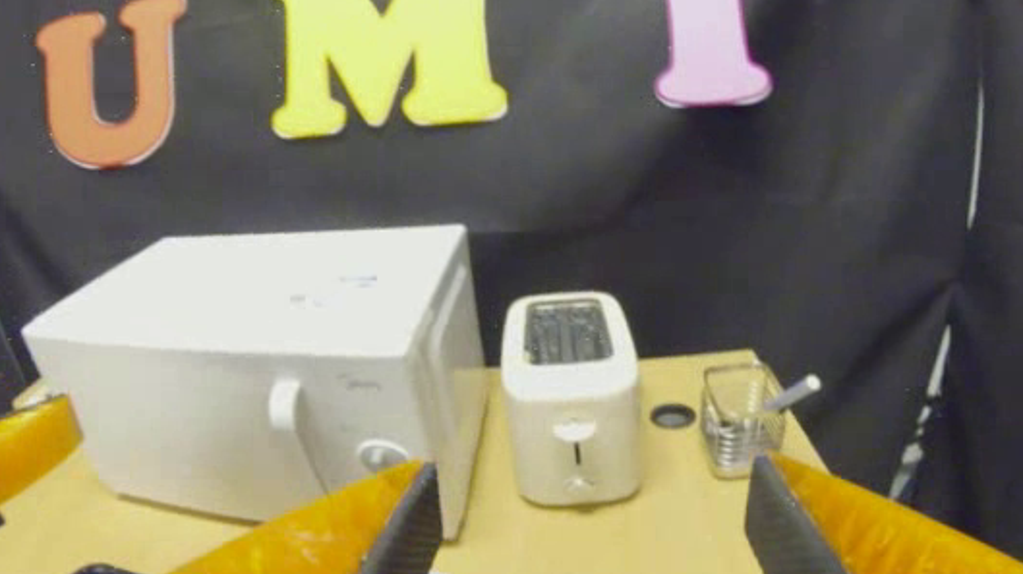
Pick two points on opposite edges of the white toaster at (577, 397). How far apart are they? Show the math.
Actual size ≈ 11.2 cm
Endpoints: (505, 404), (636, 393)
Apparent size = √((636 − 505)² + (404 − 393)²) = 131 px
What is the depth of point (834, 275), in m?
0.89
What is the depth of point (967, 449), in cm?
82.1
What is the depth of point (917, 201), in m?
0.85
